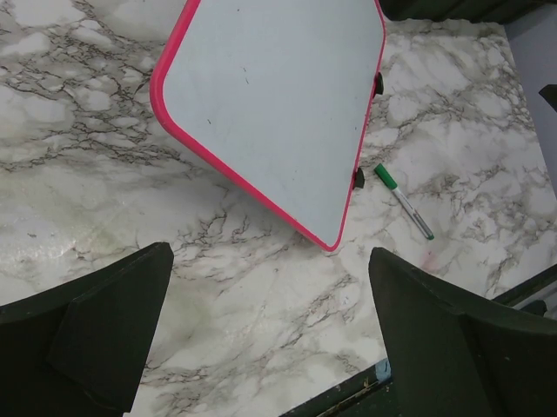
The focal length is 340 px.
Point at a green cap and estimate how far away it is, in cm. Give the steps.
Position in the image: (379, 169)
Endpoints: (376, 166), (395, 188)
Size in pixels = √((395 - 376)² + (188 - 166)²) = 29 px
Physical size ≈ 4.1 cm
Depth = focal length × physical size / size in pixels = 340 × 4.1 / 29 = 48.1 cm
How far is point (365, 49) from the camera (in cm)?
43.9
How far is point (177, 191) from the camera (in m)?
0.35
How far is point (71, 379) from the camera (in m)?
0.08
